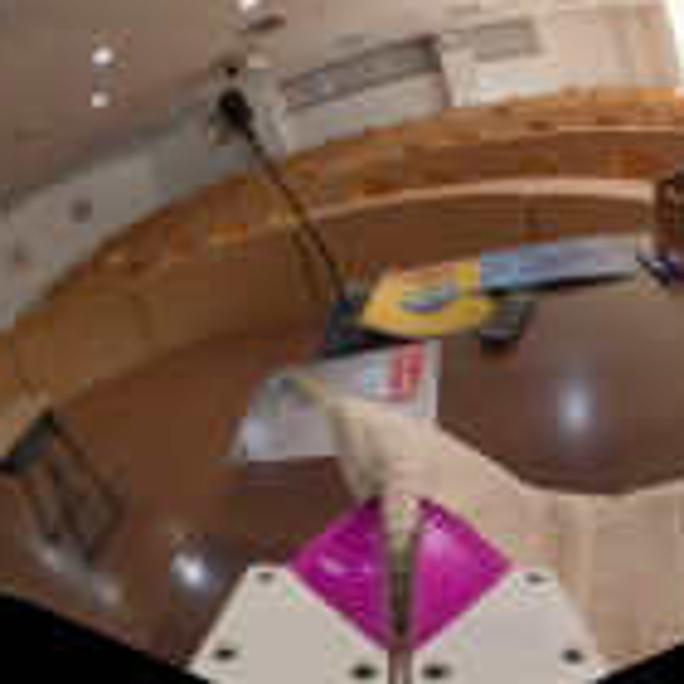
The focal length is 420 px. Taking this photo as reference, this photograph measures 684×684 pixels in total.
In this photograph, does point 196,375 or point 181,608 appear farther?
point 196,375

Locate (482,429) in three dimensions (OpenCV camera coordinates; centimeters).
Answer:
(14.6, 9.3, 42.3)

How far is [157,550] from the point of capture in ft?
5.339

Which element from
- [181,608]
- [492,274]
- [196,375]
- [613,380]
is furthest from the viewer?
[196,375]

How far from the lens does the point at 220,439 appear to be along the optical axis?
7.445 ft

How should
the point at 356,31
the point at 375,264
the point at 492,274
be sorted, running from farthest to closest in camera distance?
the point at 356,31 > the point at 375,264 > the point at 492,274

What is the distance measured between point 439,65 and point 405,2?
2.626 meters

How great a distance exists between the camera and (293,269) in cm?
311.7

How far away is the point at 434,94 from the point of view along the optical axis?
19.502 feet

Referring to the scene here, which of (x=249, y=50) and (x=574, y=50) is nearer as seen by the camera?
(x=249, y=50)

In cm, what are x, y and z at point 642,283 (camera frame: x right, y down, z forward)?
(46.3, -9.2, 53.6)

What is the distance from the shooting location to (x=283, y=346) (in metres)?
3.025

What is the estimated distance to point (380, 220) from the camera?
8.350ft

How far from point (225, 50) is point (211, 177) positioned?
4.318m

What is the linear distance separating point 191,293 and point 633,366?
11.681 feet

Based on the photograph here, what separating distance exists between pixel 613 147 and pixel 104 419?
4.404 m

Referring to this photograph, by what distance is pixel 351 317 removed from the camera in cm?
69.6

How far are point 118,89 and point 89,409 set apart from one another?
2.873 metres

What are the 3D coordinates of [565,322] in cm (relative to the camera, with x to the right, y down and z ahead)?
(30.7, -2.7, 53.1)

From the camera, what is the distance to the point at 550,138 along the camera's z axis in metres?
2.616

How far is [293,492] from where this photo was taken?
1.448 feet

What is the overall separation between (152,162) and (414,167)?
20.559 ft

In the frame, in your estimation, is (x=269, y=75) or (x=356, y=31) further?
(x=269, y=75)
